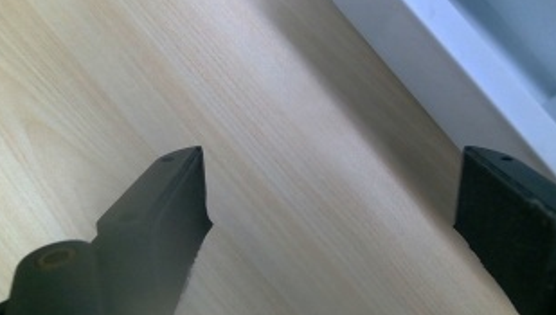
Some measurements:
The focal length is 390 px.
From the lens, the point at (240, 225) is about 18.5 centimeters away.
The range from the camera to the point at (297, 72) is 18.4 centimeters.
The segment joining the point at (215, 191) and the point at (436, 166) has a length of 10.5 centimeters.
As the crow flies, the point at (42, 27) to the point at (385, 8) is 16.1 centimeters.
